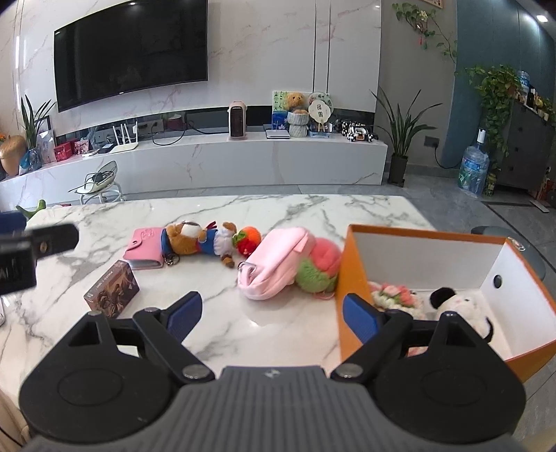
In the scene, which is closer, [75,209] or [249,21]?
[75,209]

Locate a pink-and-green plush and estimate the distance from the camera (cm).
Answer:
(319,267), 35.8 cm

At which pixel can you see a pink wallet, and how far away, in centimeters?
[145, 248], 43.4 centimeters

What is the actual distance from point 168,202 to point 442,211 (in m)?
1.677

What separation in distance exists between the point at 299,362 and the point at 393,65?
82.34 inches

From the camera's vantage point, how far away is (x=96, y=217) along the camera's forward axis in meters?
0.569

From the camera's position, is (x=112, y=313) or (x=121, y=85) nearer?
(x=112, y=313)

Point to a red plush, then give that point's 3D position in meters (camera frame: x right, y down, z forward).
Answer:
(248, 239), at (-0.041, 0.009, 0.444)

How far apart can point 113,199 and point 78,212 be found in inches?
40.05

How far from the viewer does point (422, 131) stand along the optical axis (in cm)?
183.5

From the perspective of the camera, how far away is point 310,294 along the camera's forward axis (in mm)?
382

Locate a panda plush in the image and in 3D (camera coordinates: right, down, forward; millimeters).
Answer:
(462, 306), at (239, 91, 258)

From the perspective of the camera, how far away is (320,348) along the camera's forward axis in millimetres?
305

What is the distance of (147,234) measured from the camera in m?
0.471

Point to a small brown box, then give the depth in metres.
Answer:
(111, 288), 0.314 metres

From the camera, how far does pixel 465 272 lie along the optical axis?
34.9 centimetres

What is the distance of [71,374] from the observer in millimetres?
41

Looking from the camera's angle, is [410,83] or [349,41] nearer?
[349,41]

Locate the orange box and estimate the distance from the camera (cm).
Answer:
[351, 264], 29.9 cm

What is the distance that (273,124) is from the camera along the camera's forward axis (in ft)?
5.637

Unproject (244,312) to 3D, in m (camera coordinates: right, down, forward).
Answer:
(-0.041, 0.109, 0.355)

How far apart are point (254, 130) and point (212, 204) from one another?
1331 mm

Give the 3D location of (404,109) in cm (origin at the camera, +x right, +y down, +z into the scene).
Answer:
(104.8, -99.9, 171.9)
